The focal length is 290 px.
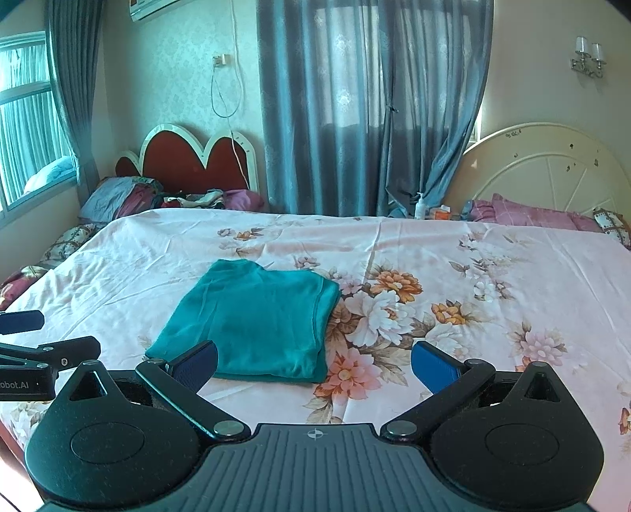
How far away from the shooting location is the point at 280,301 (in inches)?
18.59

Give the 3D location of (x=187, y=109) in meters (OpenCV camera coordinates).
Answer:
(-0.948, -1.196, 1.763)

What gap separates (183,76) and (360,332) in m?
2.202

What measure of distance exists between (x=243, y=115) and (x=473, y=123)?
1451 mm

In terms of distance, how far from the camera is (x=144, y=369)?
7.9cm

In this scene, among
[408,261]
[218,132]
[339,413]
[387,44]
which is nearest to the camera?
[339,413]

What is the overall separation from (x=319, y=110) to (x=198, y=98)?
91.8cm

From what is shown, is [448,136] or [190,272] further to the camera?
[448,136]

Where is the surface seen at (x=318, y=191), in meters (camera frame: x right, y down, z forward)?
(0.011, -0.516, 1.823)

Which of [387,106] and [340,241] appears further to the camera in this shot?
[387,106]

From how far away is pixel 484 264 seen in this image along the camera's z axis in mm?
574

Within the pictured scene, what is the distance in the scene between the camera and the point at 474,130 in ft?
4.662

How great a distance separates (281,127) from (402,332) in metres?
1.612

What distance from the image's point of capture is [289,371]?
0.351 meters

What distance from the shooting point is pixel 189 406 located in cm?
6.5

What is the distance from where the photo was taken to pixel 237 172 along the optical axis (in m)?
1.883

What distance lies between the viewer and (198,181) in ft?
6.410

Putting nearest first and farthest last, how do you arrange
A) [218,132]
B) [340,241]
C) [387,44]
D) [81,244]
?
[340,241] < [387,44] < [81,244] < [218,132]

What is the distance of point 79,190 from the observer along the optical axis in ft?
5.664

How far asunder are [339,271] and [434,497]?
1.810 feet

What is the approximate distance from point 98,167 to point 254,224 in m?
2.125

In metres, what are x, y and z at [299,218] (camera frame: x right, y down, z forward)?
(-0.049, -0.149, 0.802)
